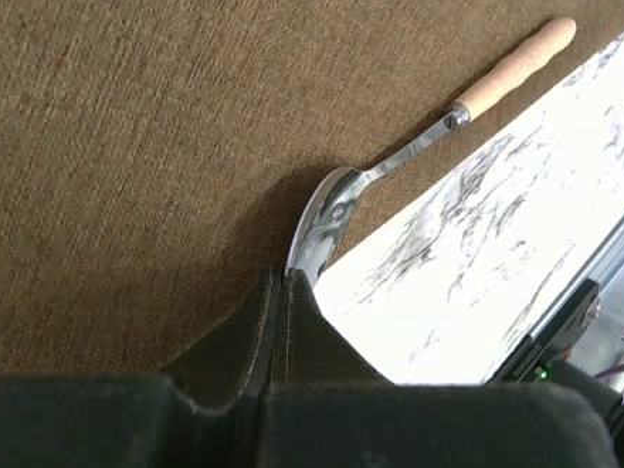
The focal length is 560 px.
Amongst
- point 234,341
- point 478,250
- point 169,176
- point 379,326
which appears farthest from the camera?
point 478,250

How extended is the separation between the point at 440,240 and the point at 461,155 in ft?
0.138

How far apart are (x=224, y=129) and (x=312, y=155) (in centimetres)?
3.2

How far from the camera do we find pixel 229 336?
0.096m

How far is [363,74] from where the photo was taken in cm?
15.3

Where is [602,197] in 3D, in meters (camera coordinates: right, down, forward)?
(0.202, -0.025, 0.386)

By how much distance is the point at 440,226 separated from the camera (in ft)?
0.764

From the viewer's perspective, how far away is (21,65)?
0.302ft

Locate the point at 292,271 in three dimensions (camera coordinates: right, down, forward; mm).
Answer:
(-5, 9, 138)

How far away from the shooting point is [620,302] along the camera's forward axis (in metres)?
0.599

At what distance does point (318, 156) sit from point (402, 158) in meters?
0.038

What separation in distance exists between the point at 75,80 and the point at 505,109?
0.560 feet

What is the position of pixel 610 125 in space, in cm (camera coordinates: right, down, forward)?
(18.0, -6.6, 33.1)

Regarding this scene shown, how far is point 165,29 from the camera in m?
0.107

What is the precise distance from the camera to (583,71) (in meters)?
0.265

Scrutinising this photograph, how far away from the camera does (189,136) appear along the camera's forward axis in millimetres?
123

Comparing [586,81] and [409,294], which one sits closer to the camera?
[409,294]

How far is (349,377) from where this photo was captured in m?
0.079

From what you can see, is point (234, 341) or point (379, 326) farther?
point (379, 326)

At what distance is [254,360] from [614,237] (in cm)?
46.1

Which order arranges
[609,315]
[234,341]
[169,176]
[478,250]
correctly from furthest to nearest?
1. [609,315]
2. [478,250]
3. [169,176]
4. [234,341]

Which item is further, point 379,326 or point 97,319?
point 379,326

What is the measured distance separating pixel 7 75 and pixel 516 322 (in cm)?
35.3
